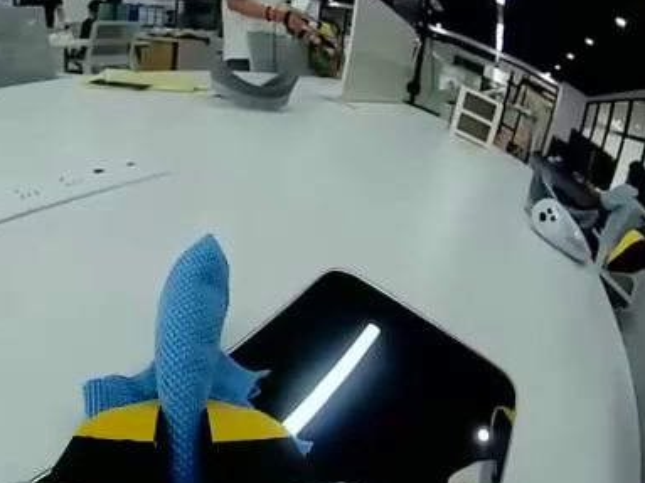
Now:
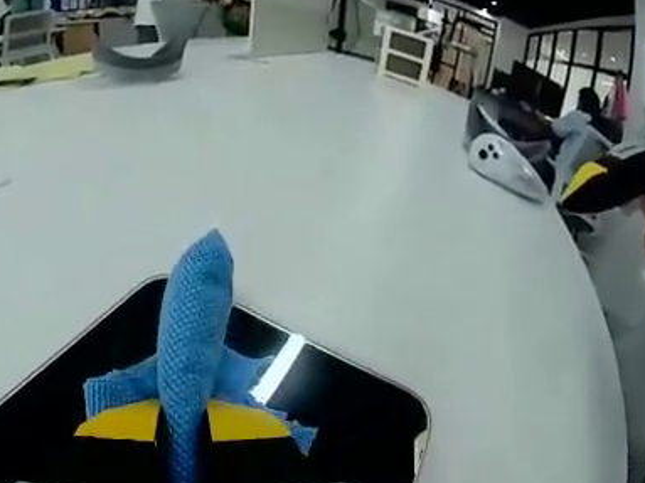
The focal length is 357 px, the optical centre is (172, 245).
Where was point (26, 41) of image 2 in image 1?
[109, 48]
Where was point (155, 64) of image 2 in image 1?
[267, 94]
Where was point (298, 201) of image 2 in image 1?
[409, 232]
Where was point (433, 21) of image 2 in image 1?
[498, 81]
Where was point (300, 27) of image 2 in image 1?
[385, 77]
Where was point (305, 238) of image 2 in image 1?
[418, 260]
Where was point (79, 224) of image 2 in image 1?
[248, 220]
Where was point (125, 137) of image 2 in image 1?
[259, 155]
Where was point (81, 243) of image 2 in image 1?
[255, 235]
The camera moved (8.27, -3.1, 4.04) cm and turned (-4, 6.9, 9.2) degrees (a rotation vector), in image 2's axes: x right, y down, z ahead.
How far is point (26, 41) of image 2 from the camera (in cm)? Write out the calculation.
In image 1: (109, 48)
Lens distortion: too large to triangulate
Depth by eye ~ 232.7 cm
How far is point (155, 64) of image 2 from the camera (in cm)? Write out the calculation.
In image 1: (267, 94)
Lens distortion: too large to triangulate
Depth by eye ~ 54.8 cm
